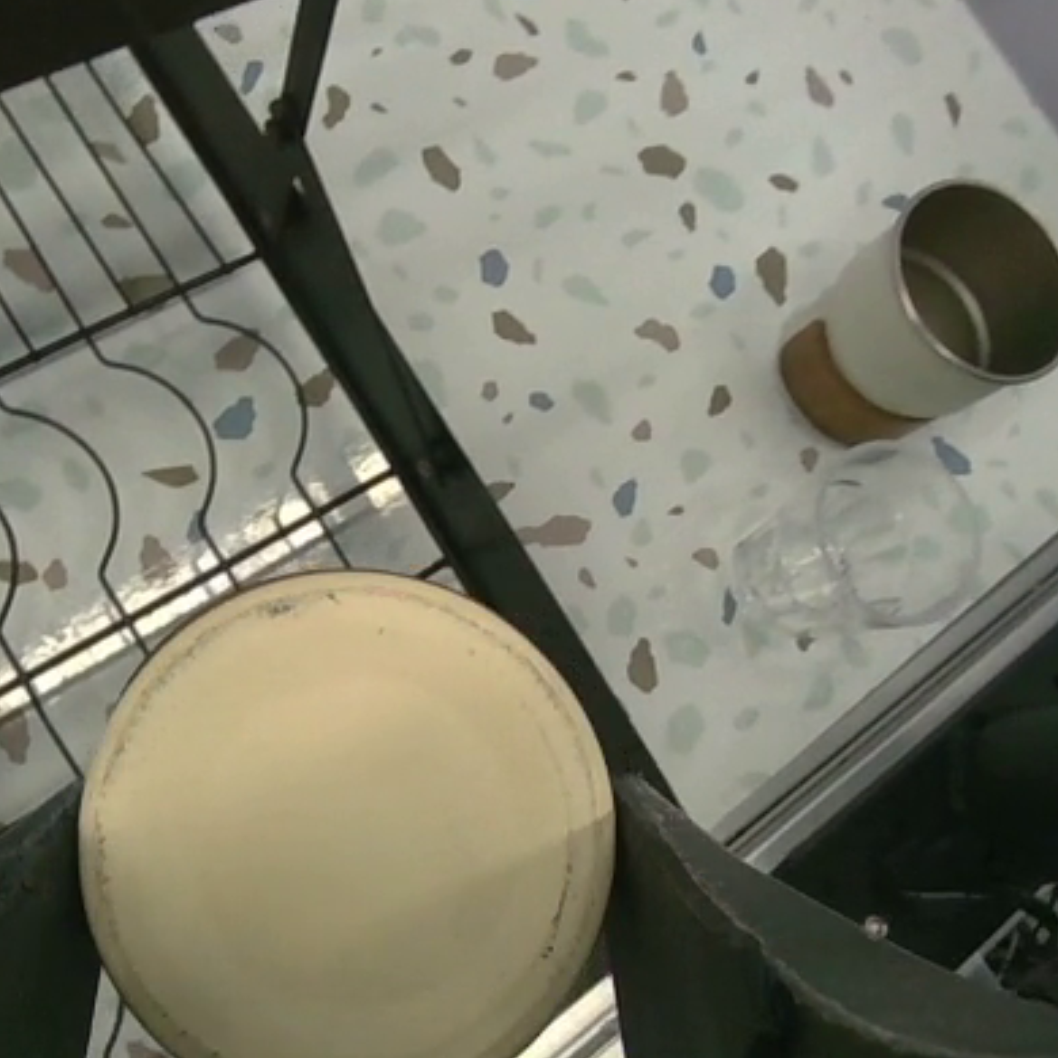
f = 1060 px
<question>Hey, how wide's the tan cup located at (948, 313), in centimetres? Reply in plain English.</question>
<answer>The estimated width of the tan cup located at (948, 313) is 7.0 cm.</answer>
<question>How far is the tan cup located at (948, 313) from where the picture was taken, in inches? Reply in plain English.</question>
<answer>The tan cup located at (948, 313) is at a depth of 16.4 in.</answer>
